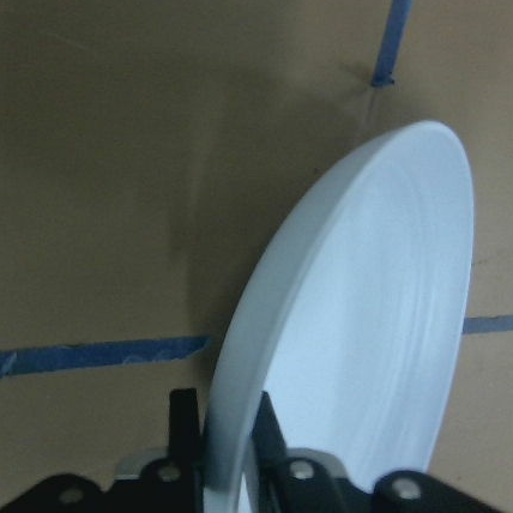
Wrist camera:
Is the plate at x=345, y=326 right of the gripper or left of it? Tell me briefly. Right, that's it.
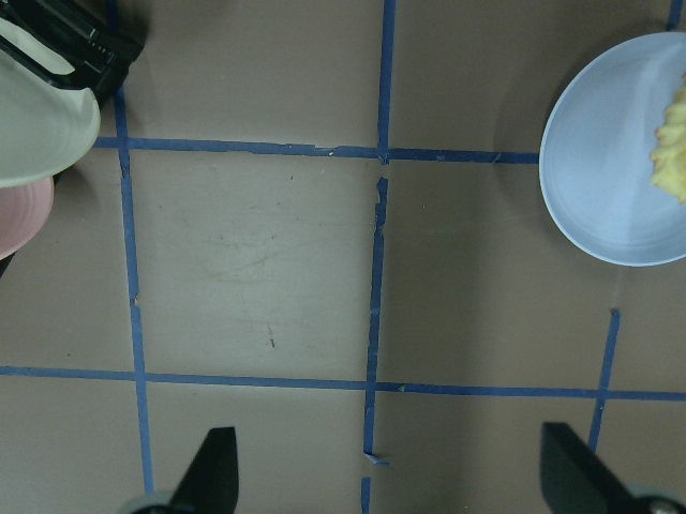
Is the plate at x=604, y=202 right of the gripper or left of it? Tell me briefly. Right, that's it.
